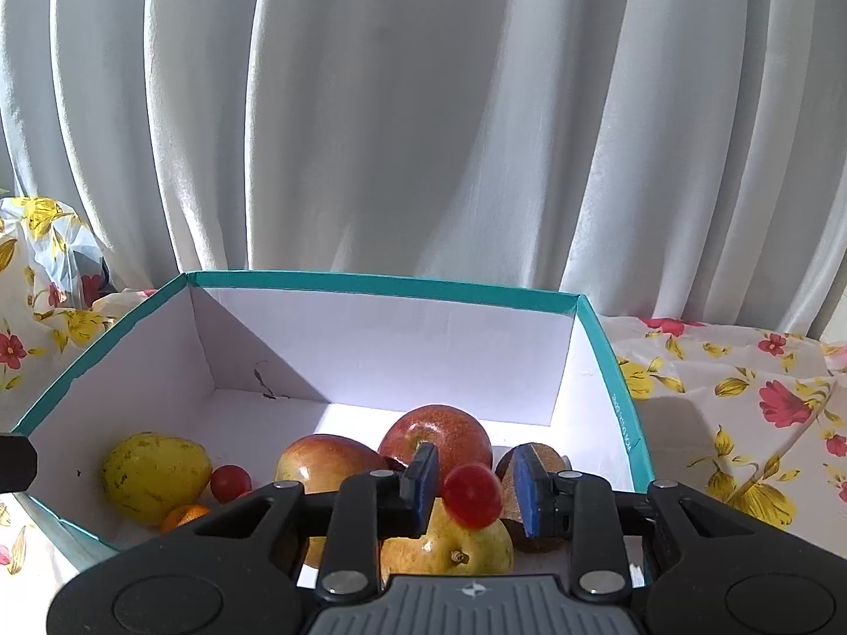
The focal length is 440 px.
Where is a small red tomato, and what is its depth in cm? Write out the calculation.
Position in the image: (471, 496)
Opposite edges: (446, 509), (499, 482)
Size in pixels = √((499 - 446)² + (509 - 482)²) = 59 px
Actual size ≈ 1.9 cm
Depth = focal length · actual size / size in pixels = 440 · 1.9 / 59 = 14.2 cm
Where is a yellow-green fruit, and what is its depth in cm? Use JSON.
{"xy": [450, 545], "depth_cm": 16.3}
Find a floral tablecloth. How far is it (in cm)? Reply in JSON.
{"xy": [760, 400], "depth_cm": 35.6}
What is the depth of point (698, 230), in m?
0.412
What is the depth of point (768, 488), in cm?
26.7
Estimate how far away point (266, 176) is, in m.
0.365
